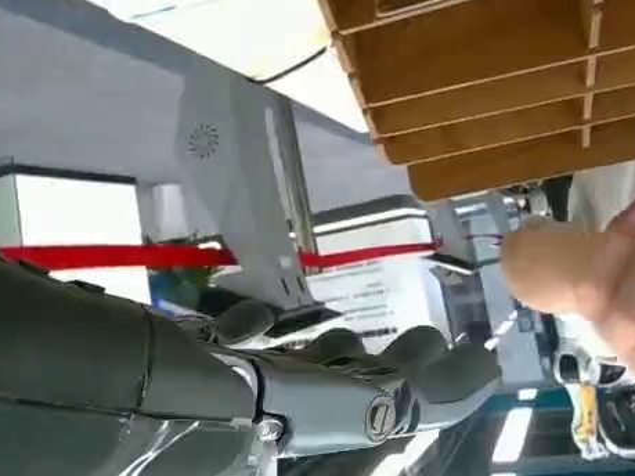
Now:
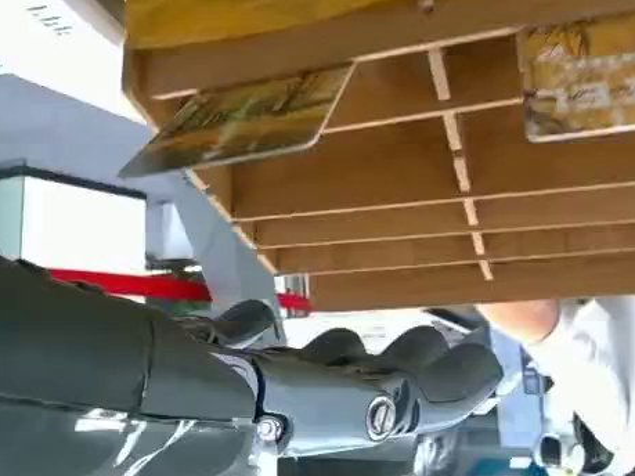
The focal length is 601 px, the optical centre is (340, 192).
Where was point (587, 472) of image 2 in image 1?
[603, 383]
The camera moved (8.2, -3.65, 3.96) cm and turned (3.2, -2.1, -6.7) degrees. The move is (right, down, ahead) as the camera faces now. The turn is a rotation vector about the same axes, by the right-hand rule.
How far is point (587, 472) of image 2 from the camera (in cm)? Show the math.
Same point in image 1: (603, 383)
Lens distortion: small
Without the rotation = (603, 383) rotated by (-3.2, 2.1, 6.7) degrees = (608, 456)
Parallax in x = 608 - 587 = 21 px
Pixels from centre = 608 - 340 = 268 px
Depth = (focal length * move right - pixels from centre * move ahead) / parallax = (601 * 8.2 - 268 * 3.96) / 21 = (4928.2 - 1061.28) / 21 = 3866.92 / 21 = 184.1 cm
